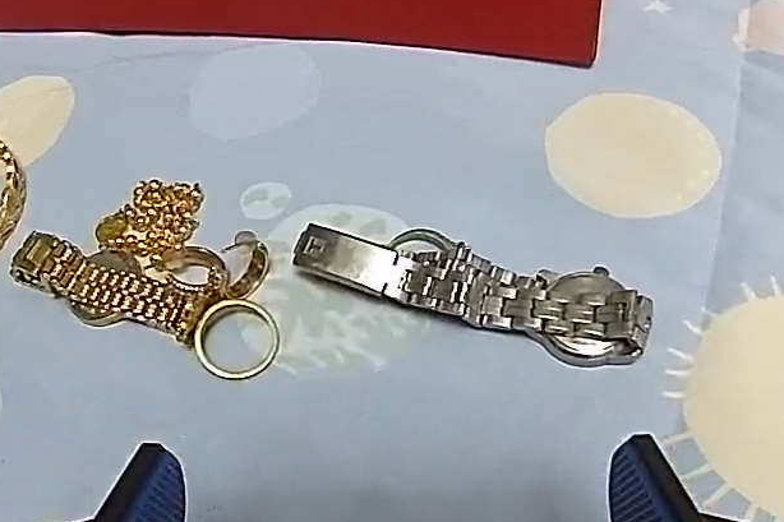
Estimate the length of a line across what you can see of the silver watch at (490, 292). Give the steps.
Physical size ≈ 8.7 cm
Endpoints: (295, 243), (649, 332)
Size in pixels = sqrt((649 - 295)^2 + (332 - 243)^2) = 365 px
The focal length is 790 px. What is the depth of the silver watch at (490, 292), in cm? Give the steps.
Distance = focal length * physical size / size in pixels = 790 * 8.7 / 365 = 18.8 cm
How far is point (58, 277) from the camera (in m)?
0.194
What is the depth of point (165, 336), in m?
0.191
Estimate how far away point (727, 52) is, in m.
0.234
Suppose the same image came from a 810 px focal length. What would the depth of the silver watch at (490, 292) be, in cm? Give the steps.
Distance = focal length * physical size / size in pixels = 810 * 8.7 / 365 = 19.3 cm
